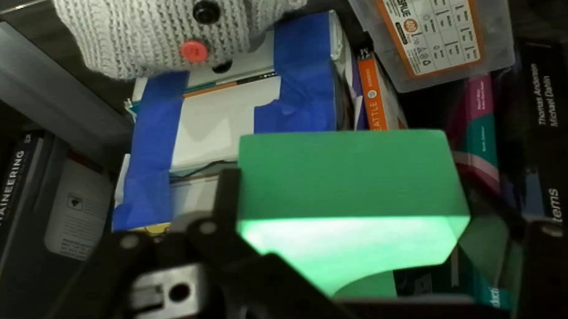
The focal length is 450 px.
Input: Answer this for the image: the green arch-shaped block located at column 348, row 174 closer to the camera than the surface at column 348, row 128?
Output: Yes.
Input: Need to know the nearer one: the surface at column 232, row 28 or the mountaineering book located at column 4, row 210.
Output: The surface at column 232, row 28.
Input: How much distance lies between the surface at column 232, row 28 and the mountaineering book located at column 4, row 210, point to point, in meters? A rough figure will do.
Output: 0.38 meters.
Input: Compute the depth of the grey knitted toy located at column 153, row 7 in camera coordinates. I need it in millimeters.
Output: 290 millimeters.
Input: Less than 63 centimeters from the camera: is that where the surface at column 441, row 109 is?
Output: Yes.
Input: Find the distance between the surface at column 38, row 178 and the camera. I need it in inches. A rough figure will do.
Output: 20 inches.
